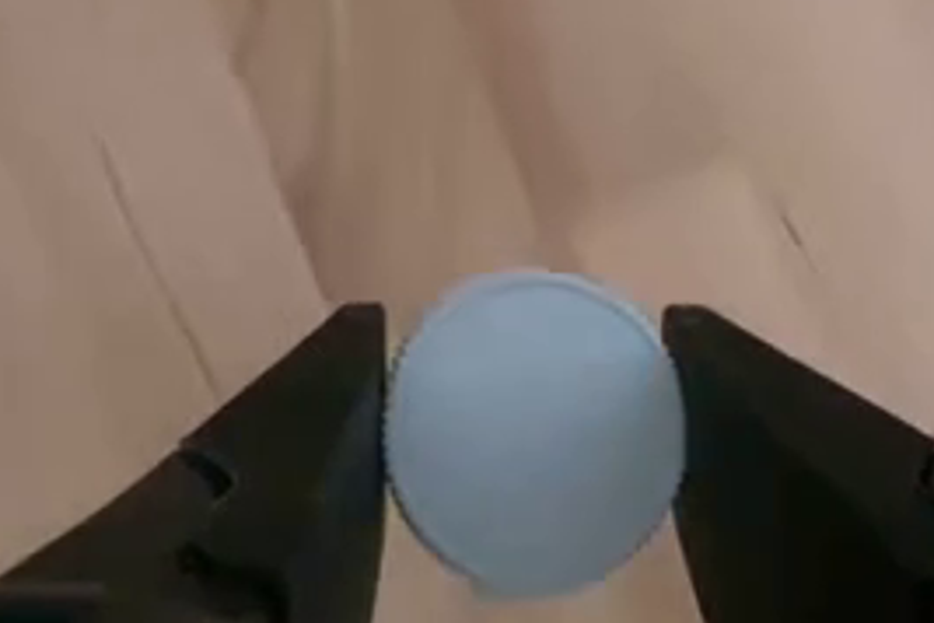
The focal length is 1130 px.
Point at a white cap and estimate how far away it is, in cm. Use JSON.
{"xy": [533, 428], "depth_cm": 9.6}
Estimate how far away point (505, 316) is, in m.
0.10
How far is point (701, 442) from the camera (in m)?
0.09
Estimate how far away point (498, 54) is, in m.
0.24
